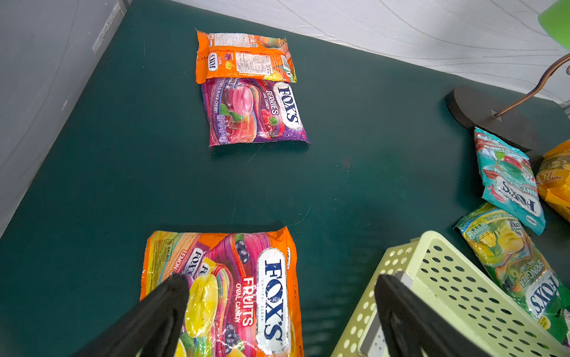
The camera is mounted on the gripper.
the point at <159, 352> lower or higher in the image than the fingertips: lower
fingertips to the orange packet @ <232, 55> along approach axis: 13 inches
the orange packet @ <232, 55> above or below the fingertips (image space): above
